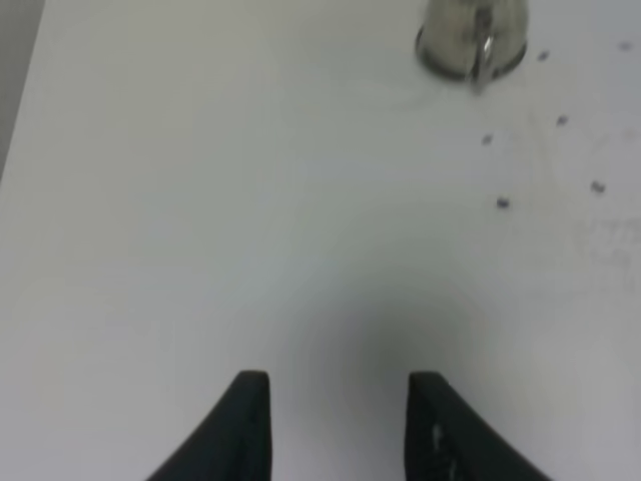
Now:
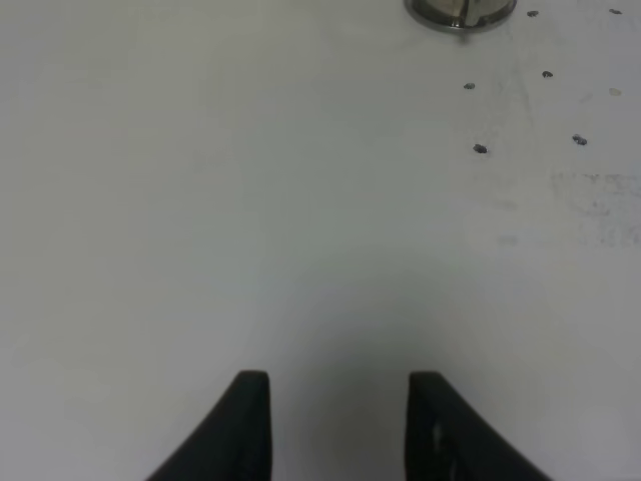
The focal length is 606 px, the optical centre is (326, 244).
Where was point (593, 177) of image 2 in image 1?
[612, 224]
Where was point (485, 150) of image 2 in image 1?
[507, 204]
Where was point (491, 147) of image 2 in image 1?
[513, 200]
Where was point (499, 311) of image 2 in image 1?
[533, 367]
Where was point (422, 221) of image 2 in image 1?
[455, 284]
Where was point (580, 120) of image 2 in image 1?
[596, 165]
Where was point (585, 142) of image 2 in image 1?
[603, 188]
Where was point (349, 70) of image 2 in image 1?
[372, 134]
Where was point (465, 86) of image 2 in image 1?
[482, 139]
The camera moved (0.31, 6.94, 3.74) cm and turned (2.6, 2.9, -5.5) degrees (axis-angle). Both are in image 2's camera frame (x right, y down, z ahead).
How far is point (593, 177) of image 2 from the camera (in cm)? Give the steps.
Match in image 1: (612, 224)
Lens distortion: small
Corrected for the turn = (612, 224) rotated by (-2.6, -2.9, 5.5) degrees = (575, 277)
Parallax in y = 277 - 177 = 100 px
Pixels from centre = 277 - 244 = 33 px
Depth = (focal length * move down - pixels from centre * move ahead) / parallax = (606 * 6.94 - 33 * 3.74) / 100 = (4205.64 - 123.42) / 100 = 4082.22 / 100 = 40.8 cm
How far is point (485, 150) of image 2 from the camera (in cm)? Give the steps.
Match in image 1: (507, 204)
Lens distortion: small
Corrected for the turn = (507, 204) rotated by (-2.6, -2.9, 5.5) degrees = (476, 248)
Parallax in y = 248 - 150 = 98 px
Pixels from centre = 248 - 244 = 4 px
Depth = (focal length * move down - pixels from centre * move ahead) / parallax = (606 * 6.94 - 4 * 3.74) / 98 = (4205.64 - 14.96) / 98 = 4190.68 / 98 = 42.8 cm
